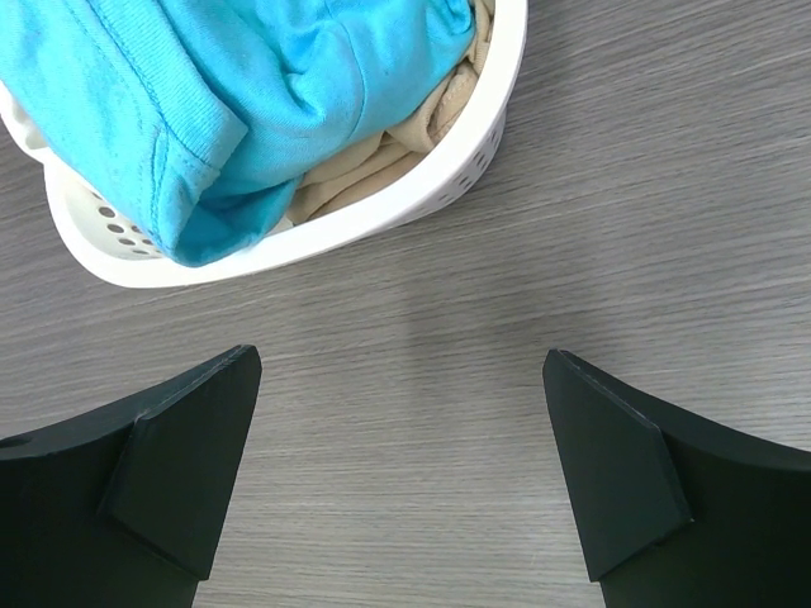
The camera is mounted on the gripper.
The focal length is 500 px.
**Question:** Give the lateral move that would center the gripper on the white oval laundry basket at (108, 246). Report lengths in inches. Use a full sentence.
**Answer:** The side offset from the fingertips to the white oval laundry basket at (108, 246) works out to 5.6 inches left.

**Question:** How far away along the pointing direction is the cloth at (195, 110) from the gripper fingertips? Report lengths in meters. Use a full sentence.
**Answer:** The cloth at (195, 110) lies ahead of the gripper tips, along the gripper axis, by 0.046 meters.

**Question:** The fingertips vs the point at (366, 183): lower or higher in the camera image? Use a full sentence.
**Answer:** The fingertips are lower in the camera image.

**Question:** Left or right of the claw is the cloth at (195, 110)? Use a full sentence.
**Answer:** To grasp the cloth at (195, 110), the jaws have to slide left.

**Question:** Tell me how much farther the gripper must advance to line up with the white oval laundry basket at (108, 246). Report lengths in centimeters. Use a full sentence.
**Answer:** The remaining forward travel before the fingers are even with the white oval laundry basket at (108, 246) is 9.1 centimeters.

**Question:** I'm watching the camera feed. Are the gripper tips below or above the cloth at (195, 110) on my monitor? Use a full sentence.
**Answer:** The gripper tips appear below the cloth at (195, 110) in the image.

